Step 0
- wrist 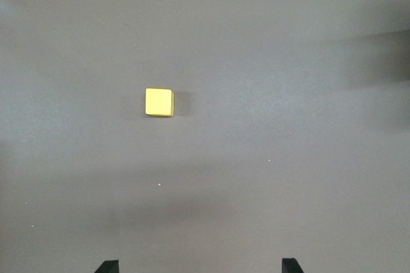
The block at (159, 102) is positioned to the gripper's left.
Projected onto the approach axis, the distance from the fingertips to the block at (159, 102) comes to 395 millimetres.
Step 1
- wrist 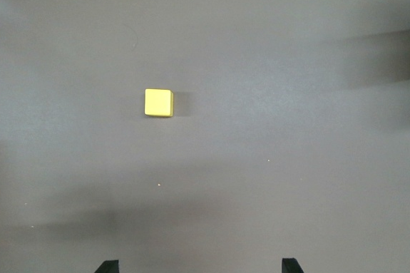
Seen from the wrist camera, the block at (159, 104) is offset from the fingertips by 103 millimetres left.
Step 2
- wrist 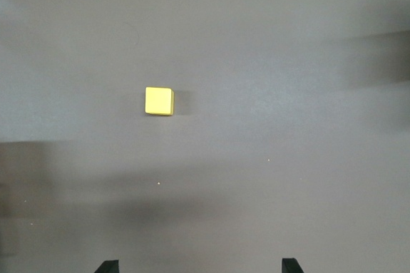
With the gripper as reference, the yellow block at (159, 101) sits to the left.
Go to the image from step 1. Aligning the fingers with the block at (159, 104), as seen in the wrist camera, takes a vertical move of 131 millimetres up.
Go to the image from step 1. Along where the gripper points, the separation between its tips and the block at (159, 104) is 396 millimetres.
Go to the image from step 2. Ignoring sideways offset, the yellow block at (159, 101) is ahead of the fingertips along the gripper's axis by 395 millimetres.
